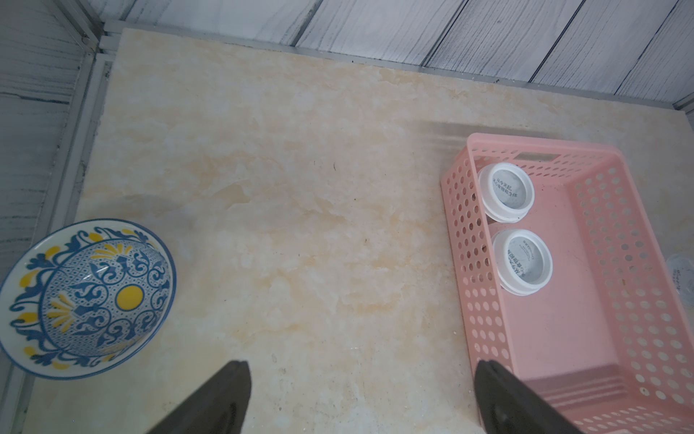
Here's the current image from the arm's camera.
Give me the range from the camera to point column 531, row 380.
30.6 cm.
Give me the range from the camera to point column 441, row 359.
29.3 cm.
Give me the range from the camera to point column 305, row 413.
25.0 cm.
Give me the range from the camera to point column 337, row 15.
36.1 cm.
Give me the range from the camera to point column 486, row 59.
44.0 cm.
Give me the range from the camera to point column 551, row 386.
30.9 cm.
